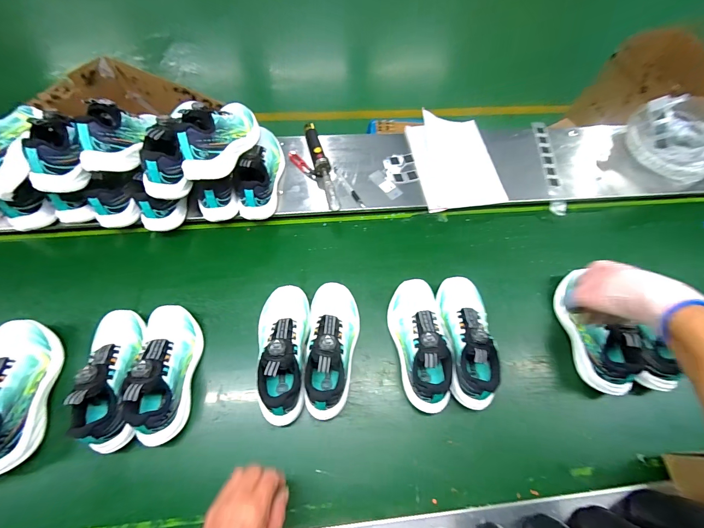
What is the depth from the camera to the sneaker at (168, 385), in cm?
54.3
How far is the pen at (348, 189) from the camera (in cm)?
74.7
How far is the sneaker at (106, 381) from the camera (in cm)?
52.6
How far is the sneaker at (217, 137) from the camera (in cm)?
59.2
